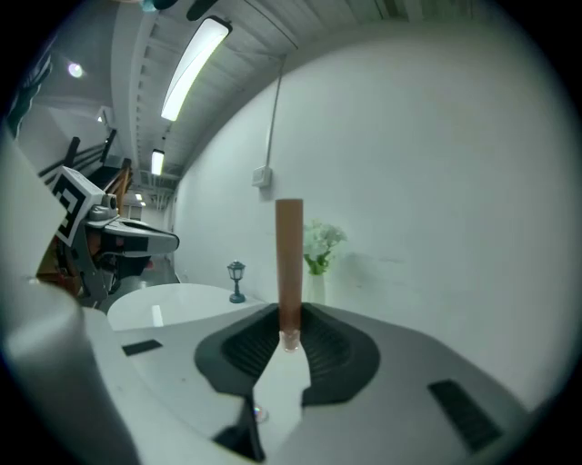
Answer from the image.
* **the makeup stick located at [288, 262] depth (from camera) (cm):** 8.7
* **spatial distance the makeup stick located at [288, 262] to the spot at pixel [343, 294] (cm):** 36.3
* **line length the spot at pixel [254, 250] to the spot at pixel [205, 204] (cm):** 89.9
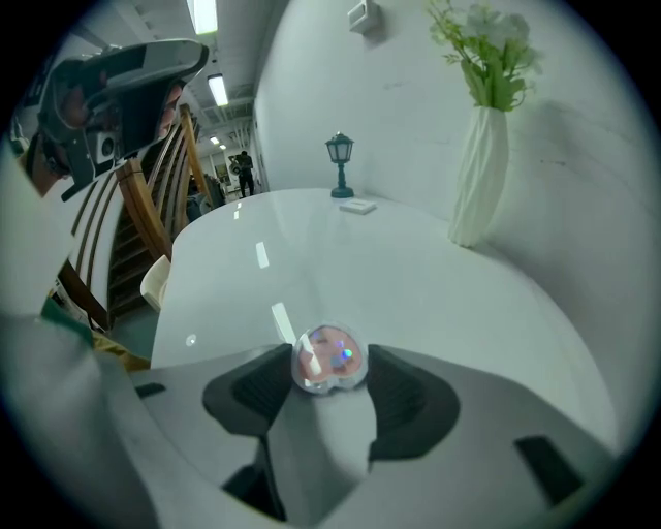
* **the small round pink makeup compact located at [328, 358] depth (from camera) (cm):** 9.5
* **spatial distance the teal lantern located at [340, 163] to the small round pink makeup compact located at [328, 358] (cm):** 48.2
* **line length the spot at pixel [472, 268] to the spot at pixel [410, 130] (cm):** 33.4
